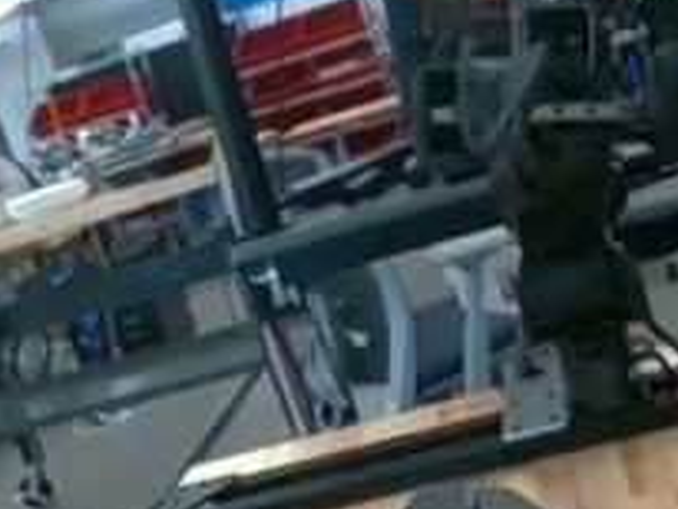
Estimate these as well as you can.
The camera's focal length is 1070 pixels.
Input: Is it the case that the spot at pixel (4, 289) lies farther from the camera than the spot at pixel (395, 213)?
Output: yes
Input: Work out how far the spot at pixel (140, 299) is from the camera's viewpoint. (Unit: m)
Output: 3.59m
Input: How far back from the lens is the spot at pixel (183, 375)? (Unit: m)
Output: 3.55m
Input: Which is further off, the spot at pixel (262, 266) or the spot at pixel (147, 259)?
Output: the spot at pixel (147, 259)
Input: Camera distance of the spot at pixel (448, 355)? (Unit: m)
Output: 2.47m
